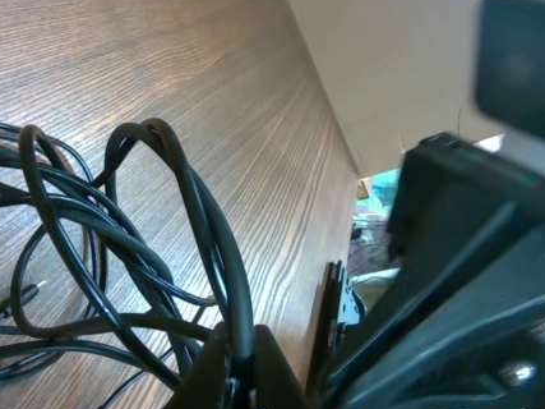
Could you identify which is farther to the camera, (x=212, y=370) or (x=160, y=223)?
(x=160, y=223)

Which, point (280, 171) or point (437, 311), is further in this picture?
point (280, 171)

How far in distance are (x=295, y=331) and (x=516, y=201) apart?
389mm

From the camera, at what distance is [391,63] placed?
82.6cm

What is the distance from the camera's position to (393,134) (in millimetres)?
909

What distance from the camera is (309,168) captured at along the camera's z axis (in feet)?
2.21

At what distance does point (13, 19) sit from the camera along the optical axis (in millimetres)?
243

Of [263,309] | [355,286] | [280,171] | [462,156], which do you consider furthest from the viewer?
[355,286]

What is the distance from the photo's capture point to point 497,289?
0.11 meters

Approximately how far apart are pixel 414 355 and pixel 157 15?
387 millimetres

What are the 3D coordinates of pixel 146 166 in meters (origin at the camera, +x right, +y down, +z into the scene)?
(-0.100, -0.030, 0.322)

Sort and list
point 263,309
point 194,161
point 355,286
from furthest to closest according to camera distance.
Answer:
1. point 355,286
2. point 263,309
3. point 194,161

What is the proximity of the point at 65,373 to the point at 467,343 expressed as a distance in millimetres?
206

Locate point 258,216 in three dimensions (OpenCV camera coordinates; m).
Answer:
(-0.017, 0.014, 0.473)

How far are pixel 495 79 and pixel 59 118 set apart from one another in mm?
245

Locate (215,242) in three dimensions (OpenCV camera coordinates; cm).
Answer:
(-1.2, 0.8, 8.7)

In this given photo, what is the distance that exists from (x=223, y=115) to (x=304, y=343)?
0.28 m

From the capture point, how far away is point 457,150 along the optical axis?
0.504 ft

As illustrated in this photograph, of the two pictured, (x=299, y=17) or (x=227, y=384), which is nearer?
(x=227, y=384)

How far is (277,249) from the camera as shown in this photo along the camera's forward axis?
49.7 cm

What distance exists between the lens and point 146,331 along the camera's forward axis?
0.922 ft

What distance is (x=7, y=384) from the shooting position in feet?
0.63

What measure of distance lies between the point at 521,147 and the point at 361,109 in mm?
770
